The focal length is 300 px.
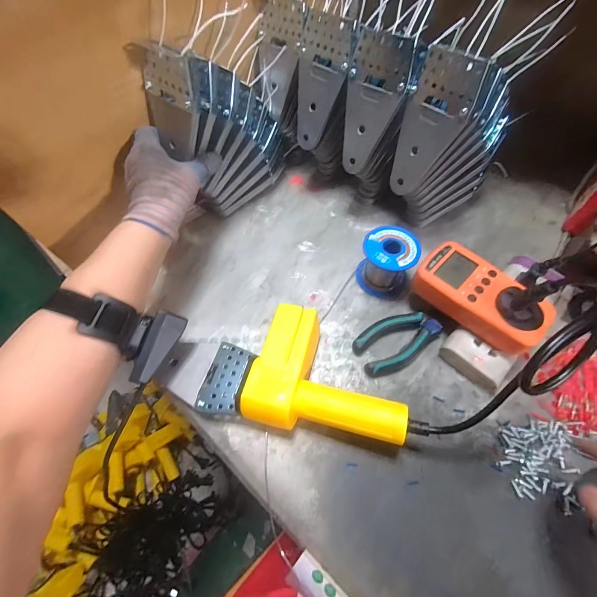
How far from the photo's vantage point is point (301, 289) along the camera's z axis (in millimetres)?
385

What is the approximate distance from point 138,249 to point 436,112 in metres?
0.32

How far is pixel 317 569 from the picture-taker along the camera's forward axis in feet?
0.84

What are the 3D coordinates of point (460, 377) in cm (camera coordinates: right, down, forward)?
(17.4, 8.5, 32.5)

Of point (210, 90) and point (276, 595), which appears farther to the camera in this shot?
point (276, 595)

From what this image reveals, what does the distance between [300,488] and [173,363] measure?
0.18 metres

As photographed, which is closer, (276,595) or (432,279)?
(432,279)

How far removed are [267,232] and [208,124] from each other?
15.2 centimetres

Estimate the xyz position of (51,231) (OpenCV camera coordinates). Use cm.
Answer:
(-27.7, -7.5, 33.9)

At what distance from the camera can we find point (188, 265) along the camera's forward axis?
0.41m

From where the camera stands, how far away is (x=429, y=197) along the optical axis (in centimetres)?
39.3

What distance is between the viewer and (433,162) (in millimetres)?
328

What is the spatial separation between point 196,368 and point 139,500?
2.719 feet

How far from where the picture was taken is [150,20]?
29.6cm

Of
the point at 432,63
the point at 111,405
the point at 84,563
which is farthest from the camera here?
the point at 111,405

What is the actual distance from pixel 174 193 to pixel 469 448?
0.38 metres

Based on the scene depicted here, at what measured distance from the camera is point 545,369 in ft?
1.08

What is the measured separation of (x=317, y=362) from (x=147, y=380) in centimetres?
17.1

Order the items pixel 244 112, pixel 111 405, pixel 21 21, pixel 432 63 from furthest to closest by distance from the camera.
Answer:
pixel 111 405 → pixel 244 112 → pixel 432 63 → pixel 21 21

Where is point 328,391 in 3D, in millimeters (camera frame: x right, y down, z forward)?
(27, 86, 277)

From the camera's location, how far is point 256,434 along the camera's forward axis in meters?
0.30

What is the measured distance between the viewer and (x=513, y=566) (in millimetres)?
246

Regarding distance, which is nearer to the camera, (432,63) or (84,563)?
(432,63)
